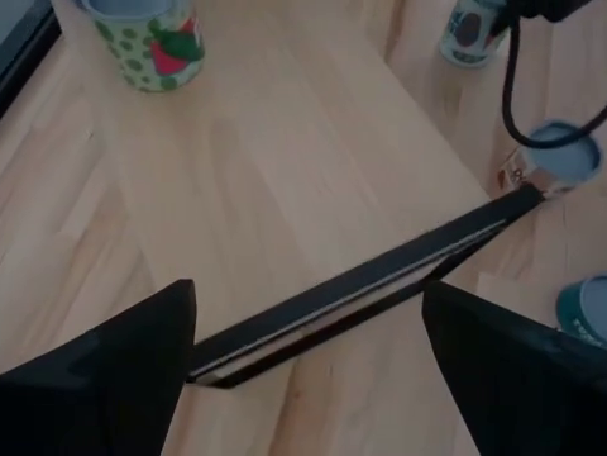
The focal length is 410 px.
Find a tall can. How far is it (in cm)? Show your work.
Pixel: (469, 44)
Edges: (444, 34), (506, 34)
Span in pixels = 506 − 444 = 62 px
Real span ≈ 6.2 cm
Depth = focal length × real span / span in pixels = 410 × 6.2 / 62 = 41.0 cm
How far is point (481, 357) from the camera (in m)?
0.082
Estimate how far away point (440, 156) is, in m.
0.250
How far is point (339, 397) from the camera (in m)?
0.332
